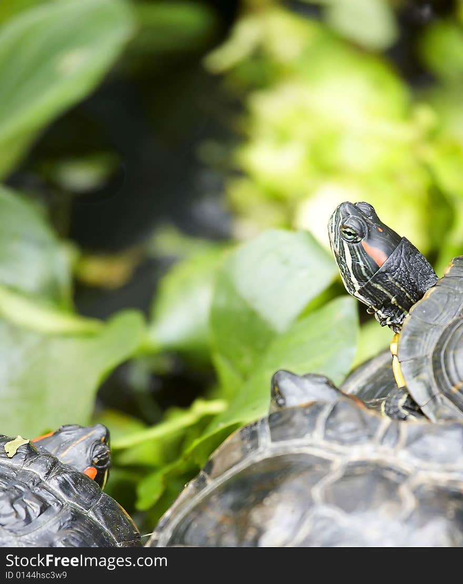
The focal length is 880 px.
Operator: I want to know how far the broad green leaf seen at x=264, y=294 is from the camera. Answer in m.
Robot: Roughly 0.449 m
